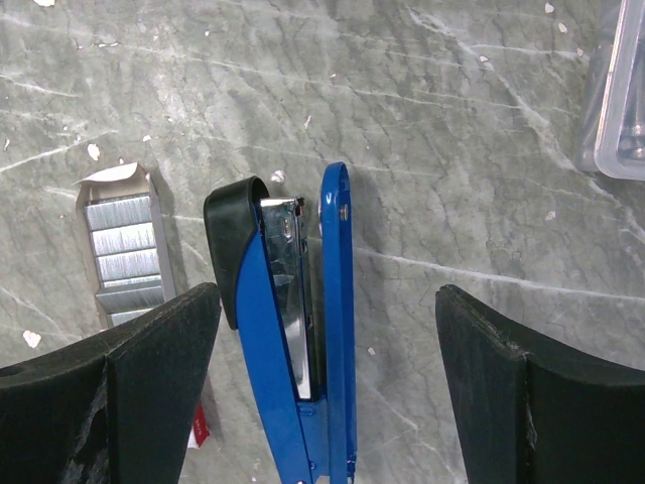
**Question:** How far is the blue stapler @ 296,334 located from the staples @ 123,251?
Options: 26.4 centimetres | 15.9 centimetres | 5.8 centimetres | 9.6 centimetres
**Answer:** 9.6 centimetres

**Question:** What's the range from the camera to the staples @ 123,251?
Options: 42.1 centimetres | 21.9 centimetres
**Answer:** 21.9 centimetres

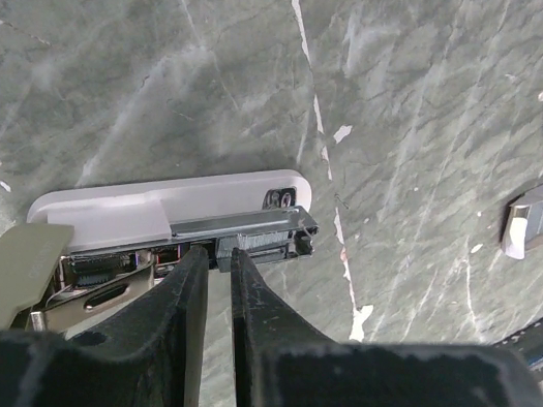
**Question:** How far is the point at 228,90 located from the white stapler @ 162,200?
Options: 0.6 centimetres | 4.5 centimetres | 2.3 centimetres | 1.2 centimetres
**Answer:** 4.5 centimetres

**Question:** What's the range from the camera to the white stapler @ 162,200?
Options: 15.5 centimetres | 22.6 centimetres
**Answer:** 15.5 centimetres

